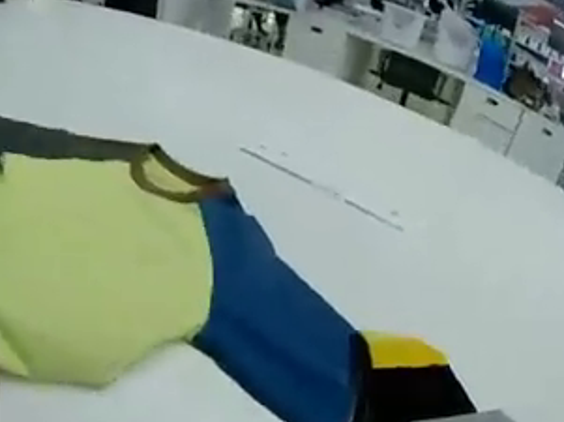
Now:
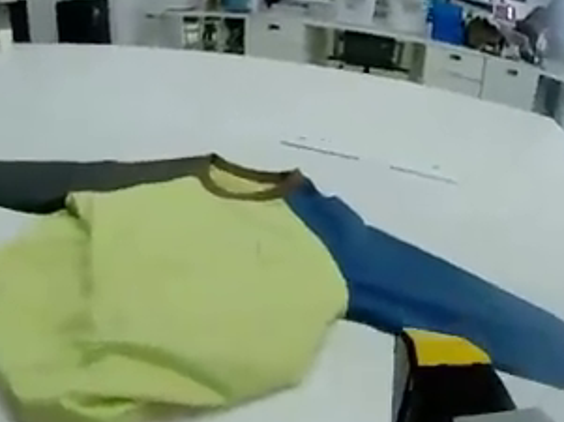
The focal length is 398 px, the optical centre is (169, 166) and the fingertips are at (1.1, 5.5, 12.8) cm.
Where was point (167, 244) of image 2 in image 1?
[59, 220]
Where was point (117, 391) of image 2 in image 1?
out of view
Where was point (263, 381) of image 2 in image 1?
[69, 371]
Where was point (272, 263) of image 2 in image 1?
[151, 265]
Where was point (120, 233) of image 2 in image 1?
[28, 198]
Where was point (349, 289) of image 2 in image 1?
[211, 313]
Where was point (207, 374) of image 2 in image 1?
[21, 344]
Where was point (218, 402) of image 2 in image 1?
[21, 373]
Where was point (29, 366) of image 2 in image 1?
out of view
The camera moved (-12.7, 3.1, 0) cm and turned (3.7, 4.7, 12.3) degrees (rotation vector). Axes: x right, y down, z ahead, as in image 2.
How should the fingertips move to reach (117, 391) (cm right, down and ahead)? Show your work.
Same point in image 1: out of view, so can't triangulate
Estimated depth ≈ 22.0 cm
Right of the camera ≈ -3.3 cm
Down from the camera ≈ 14.1 cm
From the fingertips = (right, down, depth) − fingertips = (-3.3, 14.1, 22.0) − (1.1, 5.5, 12.8) = (-4.4, 8.6, 9.2) cm
Between the fingers? no
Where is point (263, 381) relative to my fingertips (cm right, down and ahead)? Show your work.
Same point in image 1: (69, 371)
Lens distortion: too large to triangulate
Estimated depth ≈ 24.7 cm
Right of the camera ≈ 6.6 cm
Down from the camera ≈ 15.3 cm
From the fingertips = (right, down, depth) − fingertips = (6.6, 15.3, 24.7) − (1.1, 5.5, 12.8) = (5.5, 9.8, 11.9) cm
Between the fingers? no
